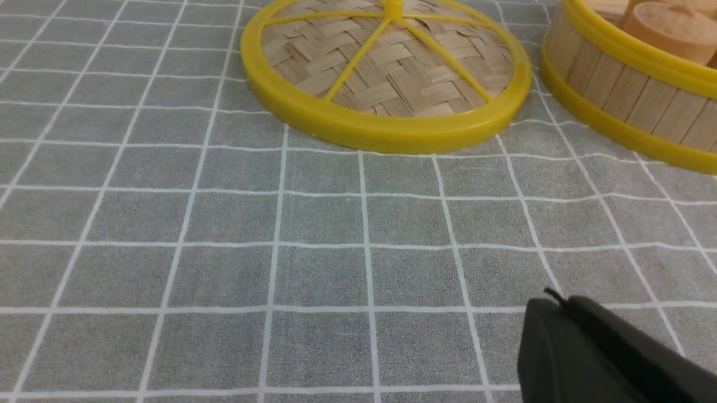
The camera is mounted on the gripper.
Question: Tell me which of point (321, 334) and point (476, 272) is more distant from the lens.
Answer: point (476, 272)

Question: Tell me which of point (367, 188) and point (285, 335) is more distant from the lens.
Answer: point (367, 188)

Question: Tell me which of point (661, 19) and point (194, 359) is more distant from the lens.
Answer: point (661, 19)

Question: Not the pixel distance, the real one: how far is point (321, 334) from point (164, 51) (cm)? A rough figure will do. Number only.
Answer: 26

